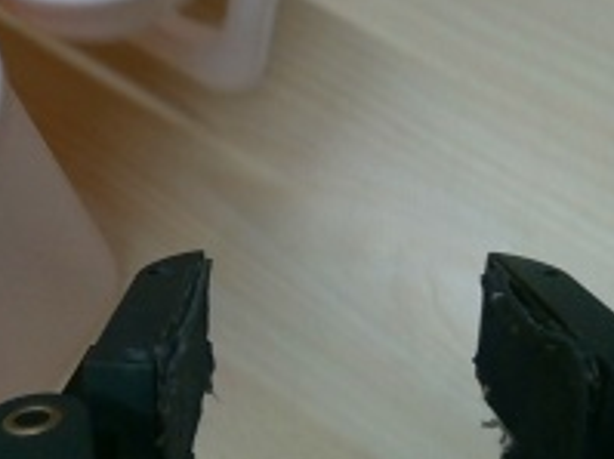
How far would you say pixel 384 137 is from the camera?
26.5cm

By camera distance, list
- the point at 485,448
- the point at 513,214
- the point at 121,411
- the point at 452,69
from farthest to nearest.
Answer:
the point at 452,69
the point at 513,214
the point at 485,448
the point at 121,411

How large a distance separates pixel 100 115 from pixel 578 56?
0.644 feet

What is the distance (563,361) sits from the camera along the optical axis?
0.08 m

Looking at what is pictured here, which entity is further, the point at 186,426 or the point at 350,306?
the point at 350,306

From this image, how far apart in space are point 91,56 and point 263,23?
75mm

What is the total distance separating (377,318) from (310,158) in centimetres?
6.8

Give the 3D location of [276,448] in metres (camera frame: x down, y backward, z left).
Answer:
(0.073, -0.219, 0.010)

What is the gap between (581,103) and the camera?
27.6 cm

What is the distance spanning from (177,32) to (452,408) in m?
0.17

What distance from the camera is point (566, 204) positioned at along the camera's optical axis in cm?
25.8

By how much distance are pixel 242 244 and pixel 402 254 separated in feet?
0.19

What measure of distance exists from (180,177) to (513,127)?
0.13 metres

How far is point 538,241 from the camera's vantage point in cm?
25.2

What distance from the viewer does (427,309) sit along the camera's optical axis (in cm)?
24.0

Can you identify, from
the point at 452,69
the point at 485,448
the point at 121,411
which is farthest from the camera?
the point at 452,69

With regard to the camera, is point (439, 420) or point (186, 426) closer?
point (186, 426)

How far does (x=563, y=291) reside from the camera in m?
0.09

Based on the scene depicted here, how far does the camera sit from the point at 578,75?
0.28 m

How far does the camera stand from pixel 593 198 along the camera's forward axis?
0.26 metres

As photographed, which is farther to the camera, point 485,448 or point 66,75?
point 66,75

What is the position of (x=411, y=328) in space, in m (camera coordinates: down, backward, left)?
(0.035, -0.237, -0.037)

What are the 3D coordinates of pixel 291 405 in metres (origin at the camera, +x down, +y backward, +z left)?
(0.060, -0.224, 0.005)
